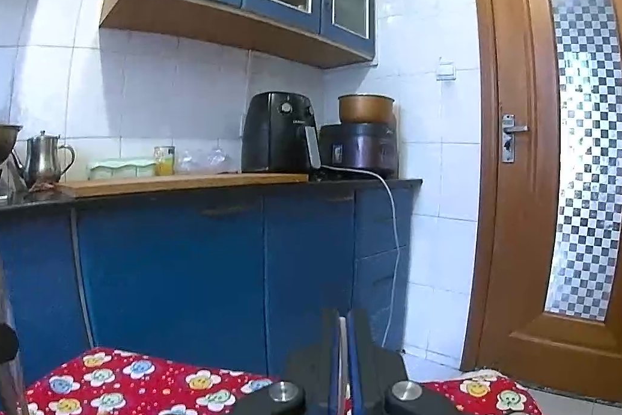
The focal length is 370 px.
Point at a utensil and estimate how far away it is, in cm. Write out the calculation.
Pixel: (356, 107)
Edge pixels: (339, 107), (392, 110)
Apparent span = √((392 - 339)² + (110 - 107)²) = 53 px
Physical span ≈ 21.0 cm
Distance = focal length × physical span / apparent span = 370 × 21.0 / 53 = 146.6 cm
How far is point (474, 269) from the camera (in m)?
1.360
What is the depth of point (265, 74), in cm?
144.5
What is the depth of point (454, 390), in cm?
37.5
